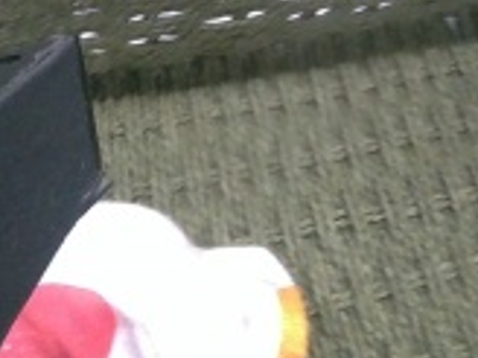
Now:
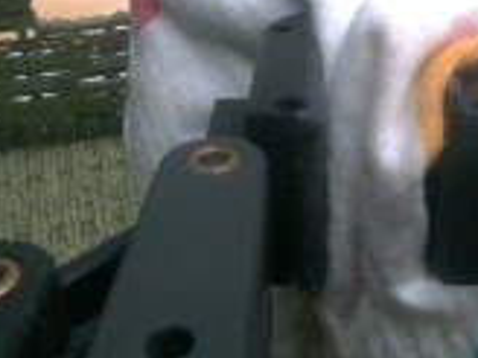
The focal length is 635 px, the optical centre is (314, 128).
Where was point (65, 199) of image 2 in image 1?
[186, 157]
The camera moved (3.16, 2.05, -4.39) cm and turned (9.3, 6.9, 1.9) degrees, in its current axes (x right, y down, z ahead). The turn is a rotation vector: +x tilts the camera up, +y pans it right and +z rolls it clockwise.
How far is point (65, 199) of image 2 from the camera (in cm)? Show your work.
In image 1: (186, 157)
Lens distortion: small
Corrected for the turn = (186, 157) rotated by (-9.3, -6.9, -1.9) degrees = (103, 271)
Disparity in y = 271 - 199 = 72 px
Pixels from centre = 271 - 128 = 143 px
Depth = (focal length × move down - pixels from centre × move ahead) / disparity = (635 × 2.05 - 143 × (-4.39)) / 72 = (1301.75 - (-627.77)) / 72 = 1929.52 / 72 = 26.8 cm
